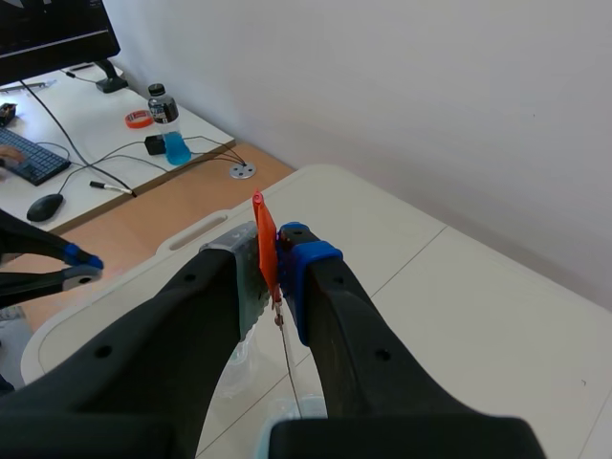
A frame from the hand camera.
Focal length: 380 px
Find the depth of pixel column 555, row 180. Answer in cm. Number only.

56.1

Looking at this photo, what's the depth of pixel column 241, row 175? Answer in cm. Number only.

104.6

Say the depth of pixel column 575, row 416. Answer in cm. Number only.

38.1

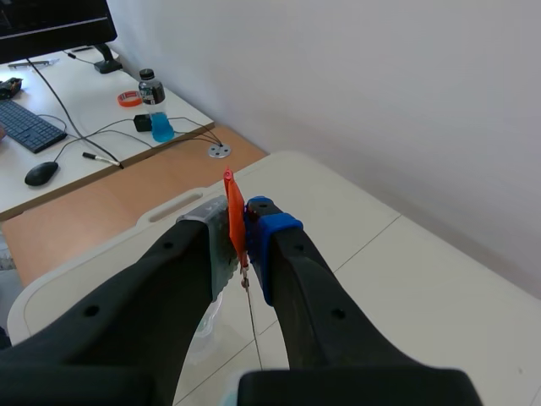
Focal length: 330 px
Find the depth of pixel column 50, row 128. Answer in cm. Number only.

109.6

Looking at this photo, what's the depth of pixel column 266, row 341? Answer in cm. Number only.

41.3

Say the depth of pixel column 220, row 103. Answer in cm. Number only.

110.9

